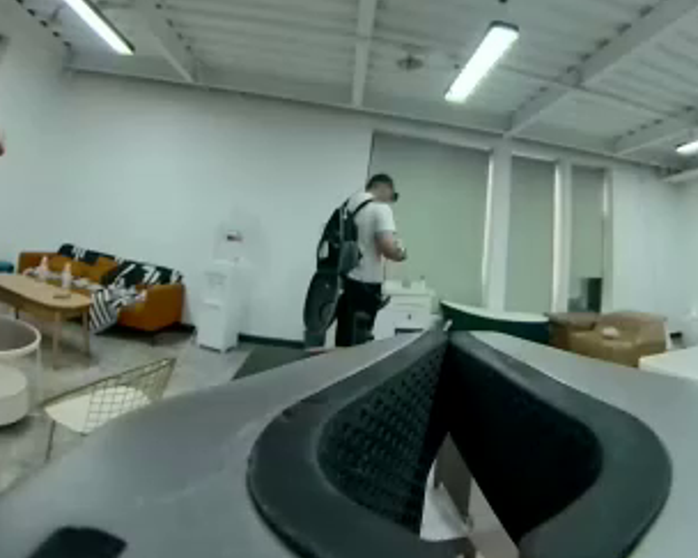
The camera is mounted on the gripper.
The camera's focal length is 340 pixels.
### Looking at this photo, what's the depth of the spot at <625, 251>?
[1] 3.85 metres
[2] 1.75 metres
[3] 0.36 metres
[4] 0.80 metres
1

### Depth reading at the spot at <184, 200>?
[1] 17.47 metres
[2] 3.73 metres
[3] 8.07 metres
[4] 1.72 metres
2

### quick check: the spot at <499, 217> or the spot at <625, 47> closer to cam?
[1] the spot at <625, 47>
[2] the spot at <499, 217>
1

### Estimate the distance between the camera and the spot at <308, 182>.
[1] 6.88 metres
[2] 3.75 metres
2

### What is the distance between the camera and the spot at <292, 99>?
[1] 3.64 metres
[2] 1.97 metres
[3] 12.38 metres
[4] 6.71 metres
1

### What's the range from the camera to the spot at <145, 249>?
[1] 7.29 metres
[2] 3.76 metres
2

